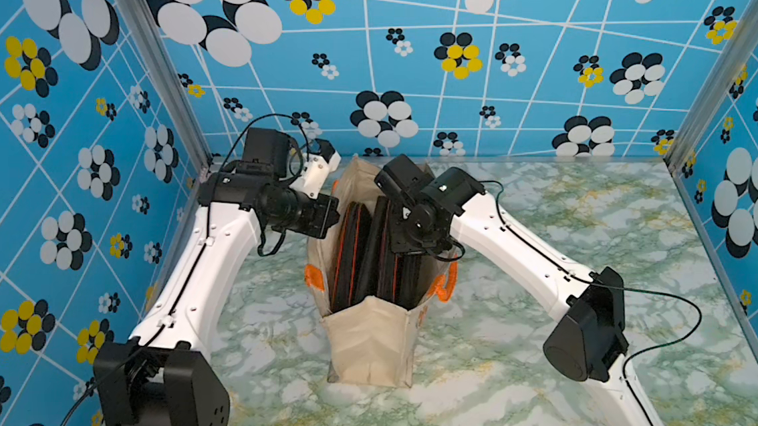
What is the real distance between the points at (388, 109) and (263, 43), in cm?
31.2
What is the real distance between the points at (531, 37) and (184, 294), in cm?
83.4
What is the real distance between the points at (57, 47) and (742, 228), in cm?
129.6
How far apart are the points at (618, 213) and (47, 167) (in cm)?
109.3
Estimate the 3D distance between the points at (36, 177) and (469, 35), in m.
0.795
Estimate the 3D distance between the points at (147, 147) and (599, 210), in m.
0.994
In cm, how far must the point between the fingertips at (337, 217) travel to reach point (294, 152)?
18.3
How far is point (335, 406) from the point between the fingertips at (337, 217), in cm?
33.0
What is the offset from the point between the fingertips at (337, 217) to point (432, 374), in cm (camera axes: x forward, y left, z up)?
5.8, -16.4, -28.7
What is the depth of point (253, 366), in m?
0.901
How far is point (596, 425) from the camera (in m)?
0.836
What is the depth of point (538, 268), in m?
0.584
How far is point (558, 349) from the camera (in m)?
0.594
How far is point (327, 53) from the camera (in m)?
1.054
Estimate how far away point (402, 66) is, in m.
1.068
